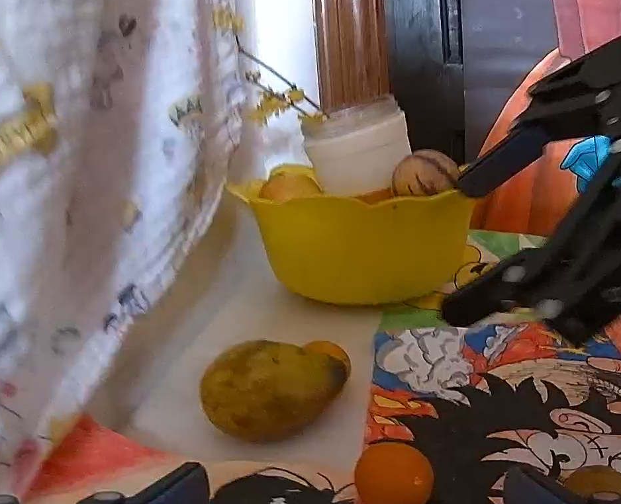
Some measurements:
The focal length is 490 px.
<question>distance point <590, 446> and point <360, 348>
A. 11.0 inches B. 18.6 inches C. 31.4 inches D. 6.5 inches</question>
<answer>D</answer>
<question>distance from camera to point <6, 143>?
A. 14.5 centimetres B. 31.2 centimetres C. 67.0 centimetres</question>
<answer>A</answer>
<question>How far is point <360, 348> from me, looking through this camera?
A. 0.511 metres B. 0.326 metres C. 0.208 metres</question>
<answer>B</answer>
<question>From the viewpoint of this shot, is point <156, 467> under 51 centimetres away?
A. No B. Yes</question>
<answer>B</answer>
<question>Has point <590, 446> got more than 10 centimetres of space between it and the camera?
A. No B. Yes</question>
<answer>B</answer>
